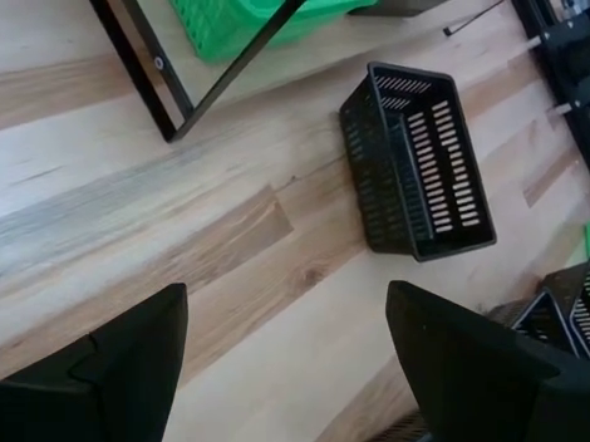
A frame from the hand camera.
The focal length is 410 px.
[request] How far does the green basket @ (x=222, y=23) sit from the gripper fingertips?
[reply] about 6.2 inches
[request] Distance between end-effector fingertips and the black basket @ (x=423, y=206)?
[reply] about 13.0 inches
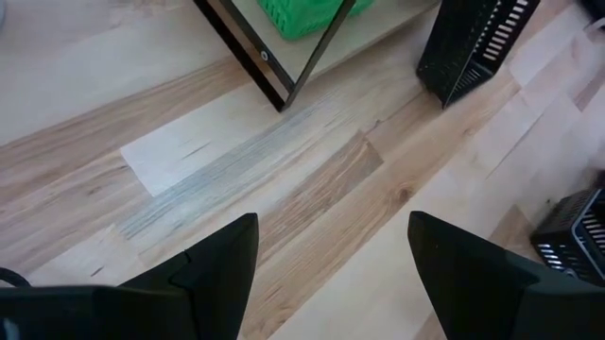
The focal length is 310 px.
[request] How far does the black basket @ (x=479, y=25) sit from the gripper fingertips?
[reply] about 10.3 inches
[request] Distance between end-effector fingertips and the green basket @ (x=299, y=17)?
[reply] about 6.4 inches
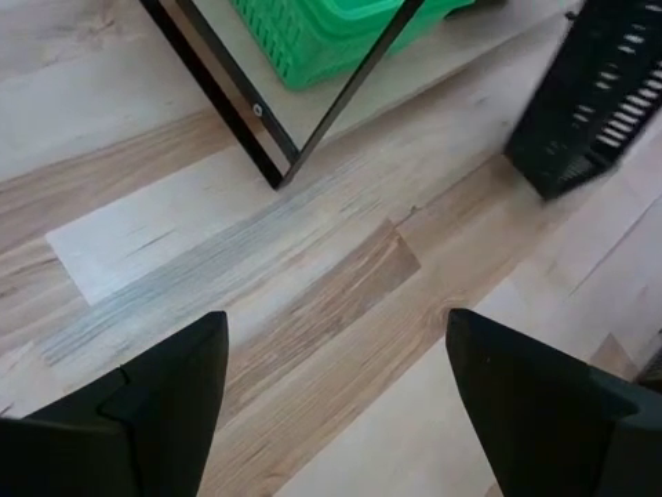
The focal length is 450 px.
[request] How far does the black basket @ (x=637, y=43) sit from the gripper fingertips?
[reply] about 11.0 inches
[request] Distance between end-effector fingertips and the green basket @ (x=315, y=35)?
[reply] about 5.7 inches
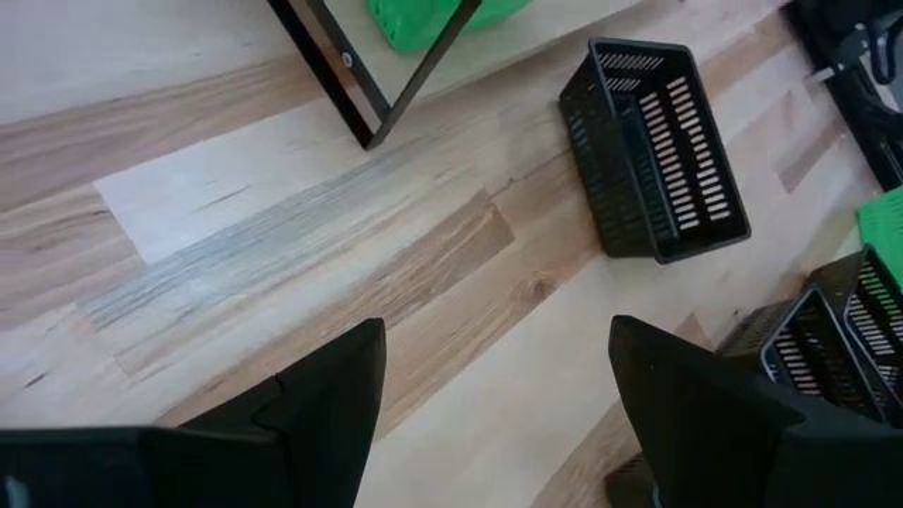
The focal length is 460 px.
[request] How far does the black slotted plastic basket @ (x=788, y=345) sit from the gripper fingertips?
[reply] about 16.5 inches
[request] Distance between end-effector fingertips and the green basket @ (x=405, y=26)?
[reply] about 6.7 inches
